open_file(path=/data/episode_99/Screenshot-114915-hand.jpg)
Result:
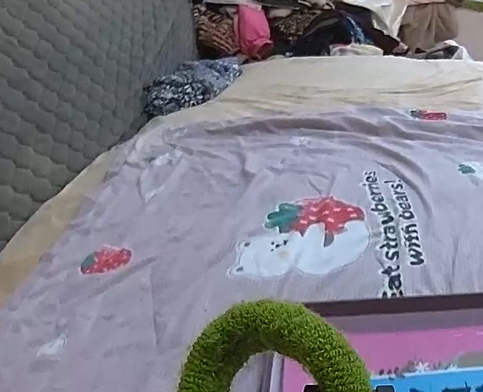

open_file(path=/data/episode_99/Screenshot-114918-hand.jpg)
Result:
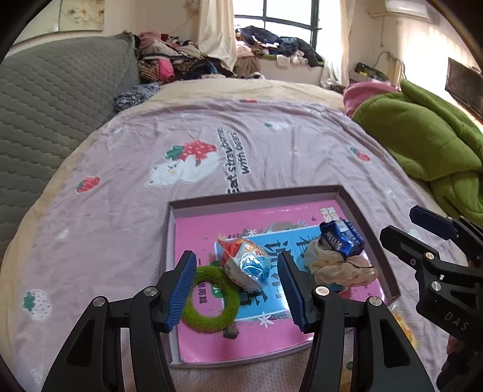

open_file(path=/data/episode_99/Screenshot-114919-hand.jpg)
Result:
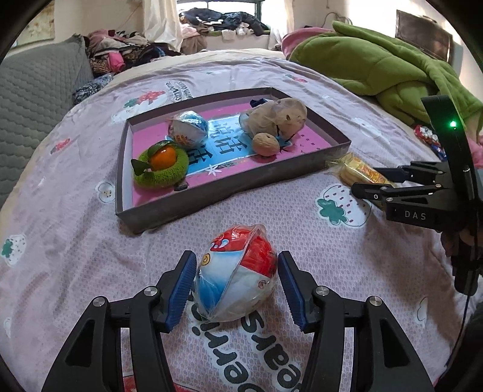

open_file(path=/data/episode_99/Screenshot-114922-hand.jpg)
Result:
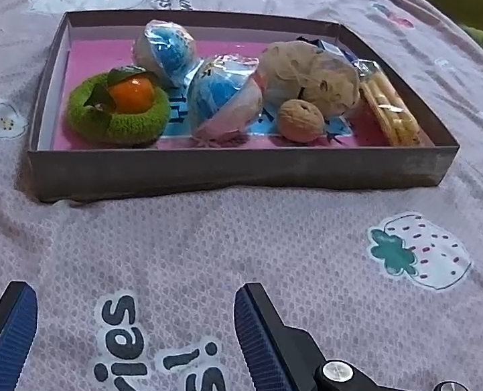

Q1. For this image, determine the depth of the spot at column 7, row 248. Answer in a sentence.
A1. From the lens, the spot at column 7, row 248 is about 18.1 centimetres away.

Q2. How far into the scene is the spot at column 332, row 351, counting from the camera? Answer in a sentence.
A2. The spot at column 332, row 351 appears at a camera distance of 17.2 centimetres.

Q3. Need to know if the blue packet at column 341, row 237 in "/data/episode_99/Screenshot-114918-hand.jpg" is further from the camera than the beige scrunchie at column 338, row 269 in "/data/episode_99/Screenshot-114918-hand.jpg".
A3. yes

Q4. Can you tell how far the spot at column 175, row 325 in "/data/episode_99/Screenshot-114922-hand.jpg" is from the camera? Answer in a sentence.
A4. The z-distance from the camera to the spot at column 175, row 325 in "/data/episode_99/Screenshot-114922-hand.jpg" is 17.6 centimetres.

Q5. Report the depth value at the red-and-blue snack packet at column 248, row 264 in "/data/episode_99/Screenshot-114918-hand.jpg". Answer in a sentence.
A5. The camera sees the red-and-blue snack packet at column 248, row 264 in "/data/episode_99/Screenshot-114918-hand.jpg" at a depth of 18.3 centimetres.

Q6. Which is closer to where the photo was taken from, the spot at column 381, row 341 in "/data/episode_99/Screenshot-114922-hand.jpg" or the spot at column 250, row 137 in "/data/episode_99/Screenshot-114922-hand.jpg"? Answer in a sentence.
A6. The spot at column 381, row 341 in "/data/episode_99/Screenshot-114922-hand.jpg" and the spot at column 250, row 137 in "/data/episode_99/Screenshot-114922-hand.jpg" differ in depth, and the closer of them is the spot at column 381, row 341 in "/data/episode_99/Screenshot-114922-hand.jpg".

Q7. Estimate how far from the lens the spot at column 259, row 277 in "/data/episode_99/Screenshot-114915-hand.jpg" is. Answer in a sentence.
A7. Looking through the camera, the spot at column 259, row 277 in "/data/episode_99/Screenshot-114915-hand.jpg" is about 43.5 centimetres away.

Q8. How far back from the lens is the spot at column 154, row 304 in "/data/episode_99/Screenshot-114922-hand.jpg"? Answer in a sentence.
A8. The spot at column 154, row 304 in "/data/episode_99/Screenshot-114922-hand.jpg" sits 18.2 centimetres from the camera.

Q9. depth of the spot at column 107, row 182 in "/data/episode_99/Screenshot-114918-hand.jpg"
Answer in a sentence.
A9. The estimated depth of the spot at column 107, row 182 in "/data/episode_99/Screenshot-114918-hand.jpg" from the camera is 33.3 centimetres.

